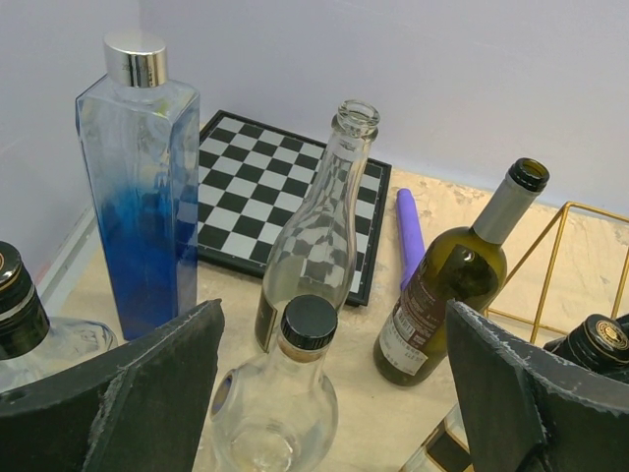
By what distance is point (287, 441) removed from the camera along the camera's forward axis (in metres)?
0.272

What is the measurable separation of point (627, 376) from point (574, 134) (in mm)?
669

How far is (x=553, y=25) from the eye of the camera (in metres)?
0.607

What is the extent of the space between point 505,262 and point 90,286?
436 mm

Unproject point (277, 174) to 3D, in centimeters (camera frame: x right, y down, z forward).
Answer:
(-5.5, -9.4, 65.8)

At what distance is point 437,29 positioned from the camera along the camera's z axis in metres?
0.632

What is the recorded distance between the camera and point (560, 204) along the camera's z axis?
0.824m

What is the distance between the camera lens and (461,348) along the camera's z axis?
0.406 feet

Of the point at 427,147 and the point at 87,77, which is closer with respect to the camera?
the point at 87,77

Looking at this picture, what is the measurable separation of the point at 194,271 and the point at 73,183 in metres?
0.269

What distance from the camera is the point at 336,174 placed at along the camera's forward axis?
0.302 meters

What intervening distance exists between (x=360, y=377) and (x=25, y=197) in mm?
417

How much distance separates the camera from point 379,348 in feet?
1.514

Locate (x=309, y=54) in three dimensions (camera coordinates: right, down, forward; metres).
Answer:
(-0.007, -0.291, 0.681)

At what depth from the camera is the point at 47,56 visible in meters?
0.480

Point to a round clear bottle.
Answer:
(277, 413)

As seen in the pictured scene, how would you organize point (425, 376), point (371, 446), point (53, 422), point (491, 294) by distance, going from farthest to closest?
point (425, 376)
point (371, 446)
point (491, 294)
point (53, 422)

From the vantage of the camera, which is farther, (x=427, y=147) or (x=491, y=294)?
(x=427, y=147)
